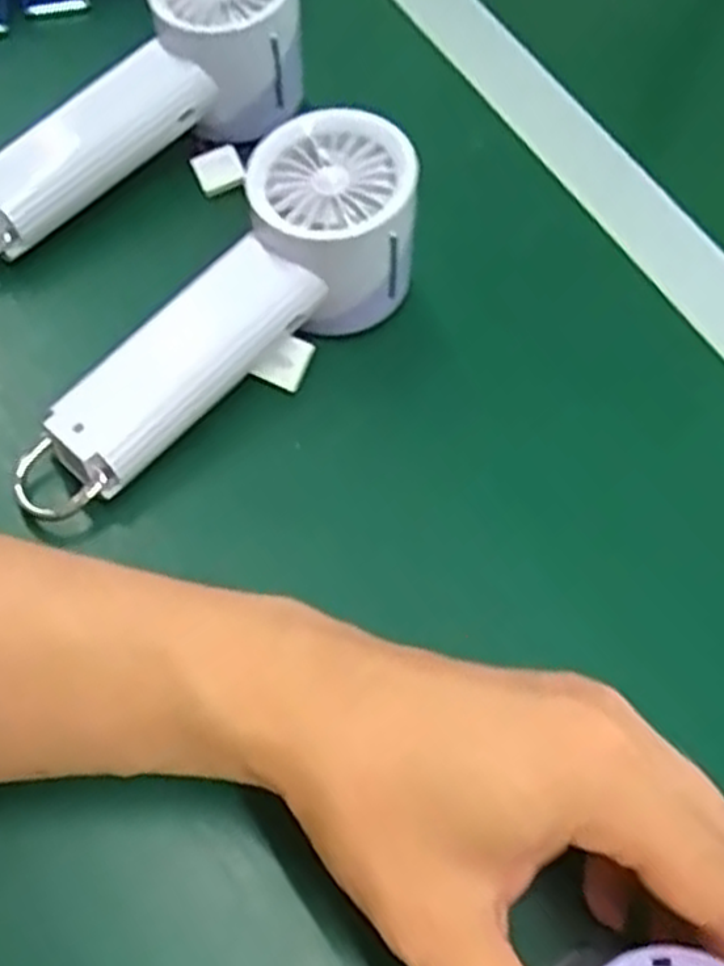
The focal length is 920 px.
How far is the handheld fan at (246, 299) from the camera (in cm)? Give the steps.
Opposite edges: (376, 114), (56, 522)
True size ≈ 20.4 cm
Size in the image = sqrt((376 - 56)^2 + (522 - 114)^2) = 519 px
Depth = focal length * true size / size in the image = 920 * 20.4 / 519 = 36.2 cm
